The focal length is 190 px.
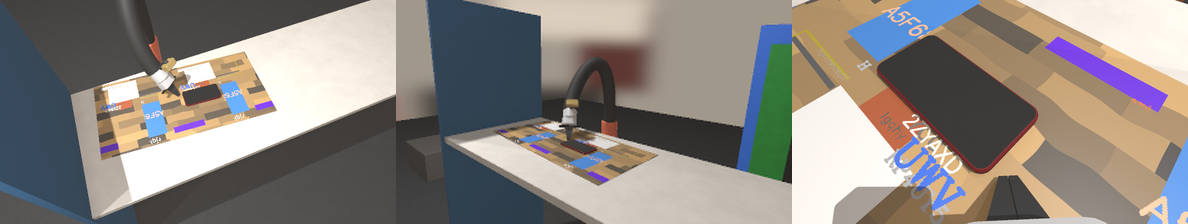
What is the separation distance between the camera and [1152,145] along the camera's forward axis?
0.156m

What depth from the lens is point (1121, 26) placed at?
23.7 centimetres

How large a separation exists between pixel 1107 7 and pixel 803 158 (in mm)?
367

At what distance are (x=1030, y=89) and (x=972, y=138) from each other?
0.076 metres

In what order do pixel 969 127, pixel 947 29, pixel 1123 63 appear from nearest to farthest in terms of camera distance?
1. pixel 969 127
2. pixel 1123 63
3. pixel 947 29

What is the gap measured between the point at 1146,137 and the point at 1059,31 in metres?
0.145

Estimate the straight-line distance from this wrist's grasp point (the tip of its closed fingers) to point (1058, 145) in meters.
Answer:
0.051

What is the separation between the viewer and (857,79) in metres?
0.192

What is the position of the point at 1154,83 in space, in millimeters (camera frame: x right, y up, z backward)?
(162, 28, -188)

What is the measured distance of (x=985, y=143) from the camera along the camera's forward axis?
148 mm

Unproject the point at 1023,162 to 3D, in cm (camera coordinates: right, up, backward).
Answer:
(2.6, -3.9, -14.9)

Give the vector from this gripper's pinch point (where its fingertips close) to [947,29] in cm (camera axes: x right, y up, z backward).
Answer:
(-6.4, 14.8, -9.4)

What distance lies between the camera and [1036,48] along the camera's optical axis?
8.46 inches

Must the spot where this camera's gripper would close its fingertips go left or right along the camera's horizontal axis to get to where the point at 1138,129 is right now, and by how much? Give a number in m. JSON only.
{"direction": "right", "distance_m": 0.113}

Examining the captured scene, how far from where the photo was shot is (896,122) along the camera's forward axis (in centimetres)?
16.8

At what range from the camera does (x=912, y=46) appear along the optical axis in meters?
0.205

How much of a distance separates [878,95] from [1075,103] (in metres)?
0.185

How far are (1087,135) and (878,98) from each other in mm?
190

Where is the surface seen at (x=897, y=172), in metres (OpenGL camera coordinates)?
(-0.070, -0.046, -0.145)

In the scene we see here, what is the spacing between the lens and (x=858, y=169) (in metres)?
0.146

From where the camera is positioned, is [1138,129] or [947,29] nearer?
[1138,129]

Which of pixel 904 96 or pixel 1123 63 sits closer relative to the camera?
pixel 904 96

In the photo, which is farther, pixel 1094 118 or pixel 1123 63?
pixel 1123 63

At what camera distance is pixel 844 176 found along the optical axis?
0.144 metres

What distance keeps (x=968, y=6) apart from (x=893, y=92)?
0.156 meters

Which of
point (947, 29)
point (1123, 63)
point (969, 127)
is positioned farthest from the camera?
point (947, 29)
